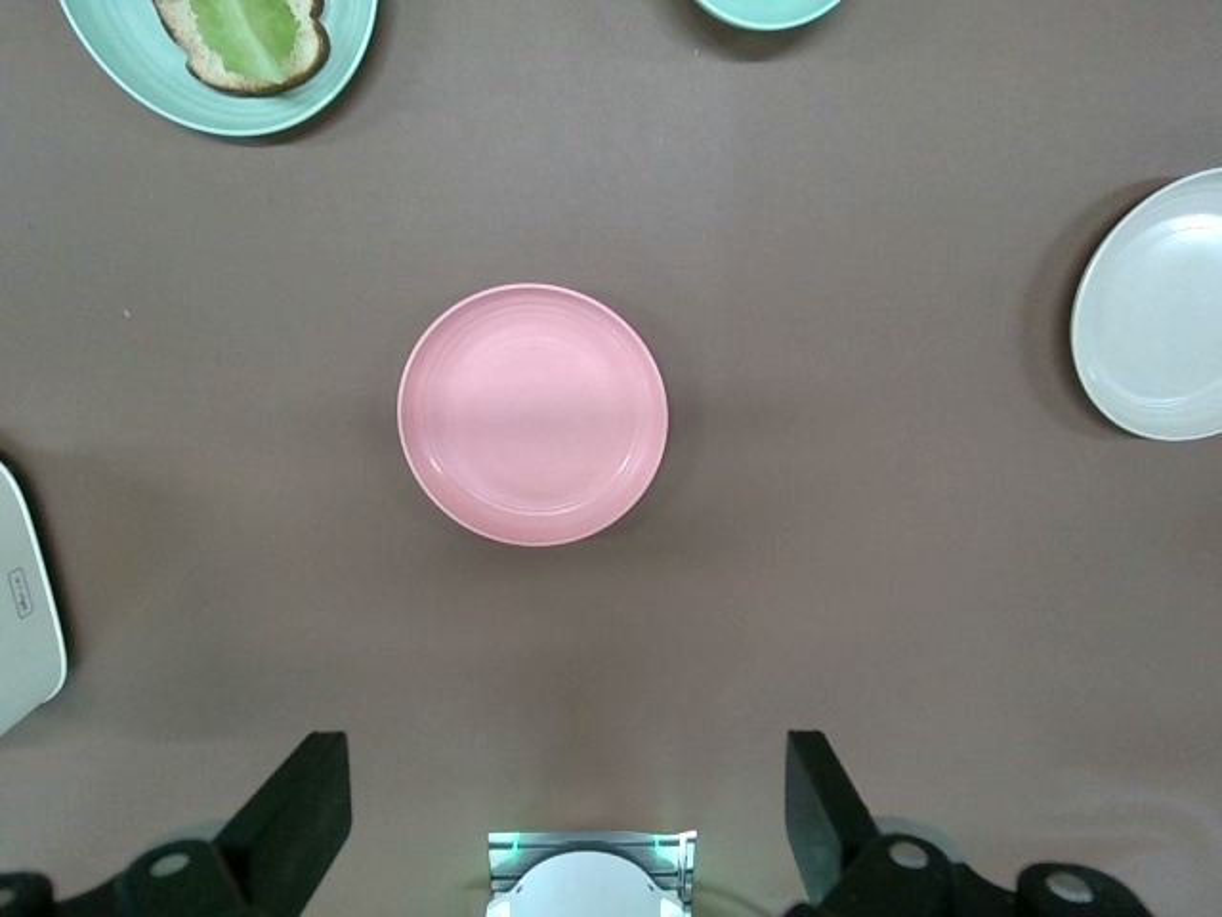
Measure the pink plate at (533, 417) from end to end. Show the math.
True span ≈ 19.9 cm
Endpoints: (410, 354), (653, 475)
Span in pixels = √((653 − 410)² + (475 − 354)²) = 271 px
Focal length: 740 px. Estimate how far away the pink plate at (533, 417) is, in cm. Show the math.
Distance from the camera = focal length × true span / span in pixels = 740 × 19.9 / 271 = 54.3 cm
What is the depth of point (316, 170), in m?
0.513
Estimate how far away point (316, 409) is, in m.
0.564
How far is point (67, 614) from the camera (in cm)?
60.8
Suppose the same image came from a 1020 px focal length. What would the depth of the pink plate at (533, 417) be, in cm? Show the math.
Distance from the camera = focal length × true span / span in pixels = 1020 × 19.9 / 271 = 74.9 cm
